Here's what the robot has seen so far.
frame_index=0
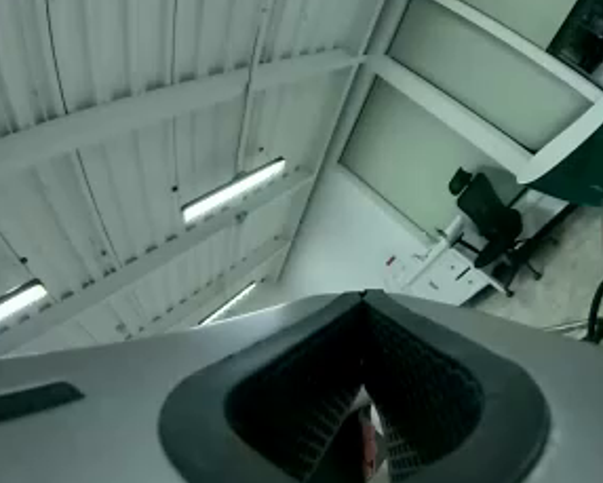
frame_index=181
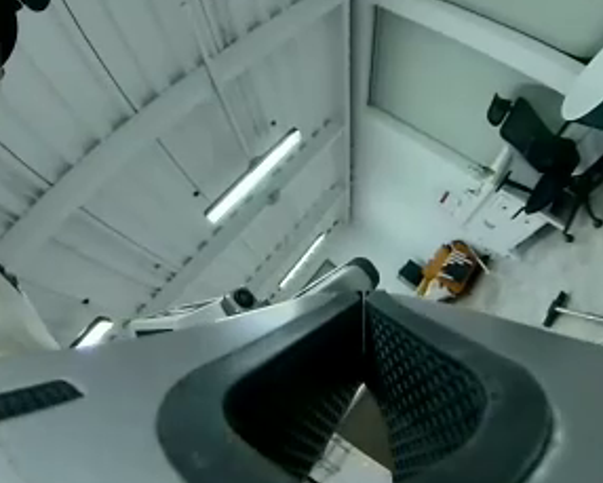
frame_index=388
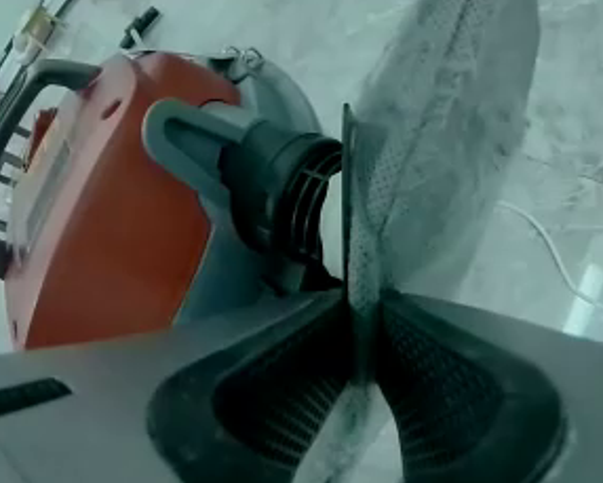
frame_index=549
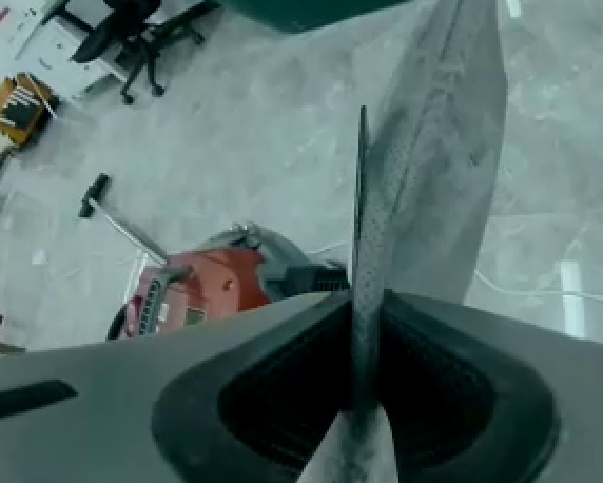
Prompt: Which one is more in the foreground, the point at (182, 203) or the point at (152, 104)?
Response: The point at (182, 203), I think.

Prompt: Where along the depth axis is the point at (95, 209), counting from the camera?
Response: Depth: 1.61 m.

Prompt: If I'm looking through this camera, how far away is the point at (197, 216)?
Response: About 1.13 m.

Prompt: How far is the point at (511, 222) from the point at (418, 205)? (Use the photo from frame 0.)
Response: It comes to 1.39 m.

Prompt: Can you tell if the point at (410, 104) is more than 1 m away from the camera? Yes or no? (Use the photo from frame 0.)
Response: yes

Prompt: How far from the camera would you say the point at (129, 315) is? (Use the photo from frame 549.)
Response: Somewhere near 0.46 m.

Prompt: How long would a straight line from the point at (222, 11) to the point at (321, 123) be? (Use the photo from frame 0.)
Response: It's about 2.25 m.

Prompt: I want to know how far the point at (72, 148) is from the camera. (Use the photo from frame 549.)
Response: 2.25 m or so.

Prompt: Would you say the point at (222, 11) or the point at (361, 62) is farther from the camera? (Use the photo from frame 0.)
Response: The point at (361, 62) lies farther out.

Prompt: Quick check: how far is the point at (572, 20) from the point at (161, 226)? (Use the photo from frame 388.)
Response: About 0.70 m.

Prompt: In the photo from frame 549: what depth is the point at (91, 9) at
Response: Looks like 1.64 m.

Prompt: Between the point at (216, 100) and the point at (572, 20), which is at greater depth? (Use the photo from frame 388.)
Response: The point at (572, 20) is the more distant one.

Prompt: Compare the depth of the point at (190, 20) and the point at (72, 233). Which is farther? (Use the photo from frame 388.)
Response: The point at (190, 20) is further away.

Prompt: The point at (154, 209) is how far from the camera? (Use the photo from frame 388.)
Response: The depth is 0.14 m.

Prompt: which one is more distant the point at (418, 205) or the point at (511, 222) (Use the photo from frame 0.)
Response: The point at (418, 205) lies farther out.

